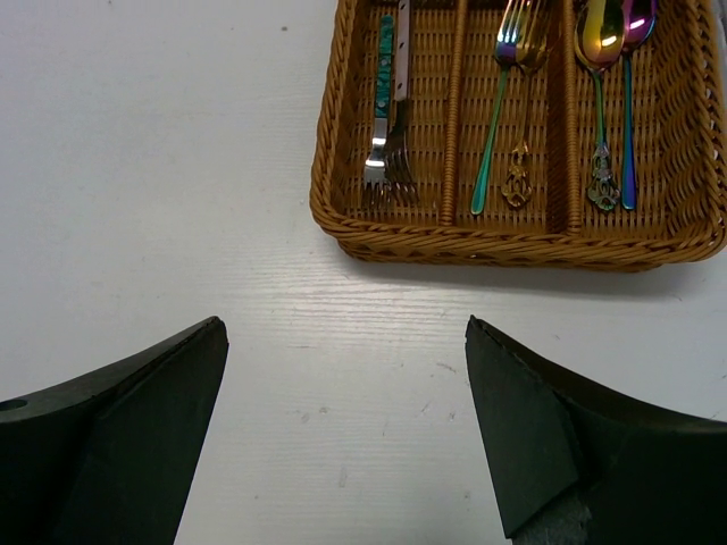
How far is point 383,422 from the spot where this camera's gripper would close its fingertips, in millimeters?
217

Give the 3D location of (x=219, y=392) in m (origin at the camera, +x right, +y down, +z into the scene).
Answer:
(-0.117, 0.092, 0.361)

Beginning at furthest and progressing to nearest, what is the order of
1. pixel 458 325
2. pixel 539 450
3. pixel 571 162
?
pixel 458 325
pixel 571 162
pixel 539 450

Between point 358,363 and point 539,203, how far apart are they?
20.3cm

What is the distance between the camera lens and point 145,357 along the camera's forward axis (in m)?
0.104

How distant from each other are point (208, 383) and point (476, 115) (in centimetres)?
35.5

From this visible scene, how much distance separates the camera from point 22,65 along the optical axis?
473mm

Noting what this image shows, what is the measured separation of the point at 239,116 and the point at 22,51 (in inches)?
10.60

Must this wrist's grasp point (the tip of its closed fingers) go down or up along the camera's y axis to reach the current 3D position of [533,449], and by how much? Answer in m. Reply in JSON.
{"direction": "down", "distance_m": 0.018}

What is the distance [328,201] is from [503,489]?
0.842ft

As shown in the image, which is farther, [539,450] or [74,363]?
[74,363]

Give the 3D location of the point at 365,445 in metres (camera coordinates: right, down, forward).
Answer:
(0.001, 0.128, 0.340)

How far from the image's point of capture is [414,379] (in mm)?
349

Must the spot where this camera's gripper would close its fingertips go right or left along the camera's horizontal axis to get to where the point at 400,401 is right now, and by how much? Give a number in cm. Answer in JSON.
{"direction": "right", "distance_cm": 3.5}

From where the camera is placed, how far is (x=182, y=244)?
400 mm

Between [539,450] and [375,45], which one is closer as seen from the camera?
[539,450]

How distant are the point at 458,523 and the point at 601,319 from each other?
19.0 cm

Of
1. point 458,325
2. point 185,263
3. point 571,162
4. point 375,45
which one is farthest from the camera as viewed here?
point 375,45

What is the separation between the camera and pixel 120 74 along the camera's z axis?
1.498 ft

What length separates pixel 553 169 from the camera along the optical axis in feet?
1.190

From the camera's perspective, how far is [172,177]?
419 millimetres

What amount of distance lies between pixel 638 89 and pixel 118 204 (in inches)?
19.21

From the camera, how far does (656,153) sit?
1.224ft

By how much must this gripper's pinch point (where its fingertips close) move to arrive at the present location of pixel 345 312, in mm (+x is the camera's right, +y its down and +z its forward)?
(-8, 11, 219)

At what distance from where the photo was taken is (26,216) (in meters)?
0.424

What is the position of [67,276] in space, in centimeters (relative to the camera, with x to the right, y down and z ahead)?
(-27.1, -0.3, 40.3)

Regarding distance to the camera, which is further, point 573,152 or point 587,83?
point 587,83
